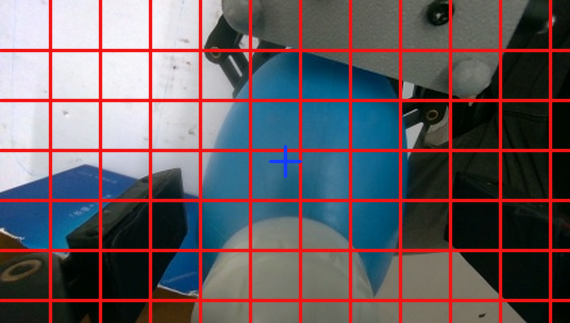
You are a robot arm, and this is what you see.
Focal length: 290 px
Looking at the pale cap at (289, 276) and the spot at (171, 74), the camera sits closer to the pale cap at (289, 276).
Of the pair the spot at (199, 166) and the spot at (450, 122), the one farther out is the spot at (450, 122).
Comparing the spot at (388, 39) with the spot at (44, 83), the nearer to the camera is the spot at (388, 39).
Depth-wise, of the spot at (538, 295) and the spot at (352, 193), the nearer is the spot at (352, 193).
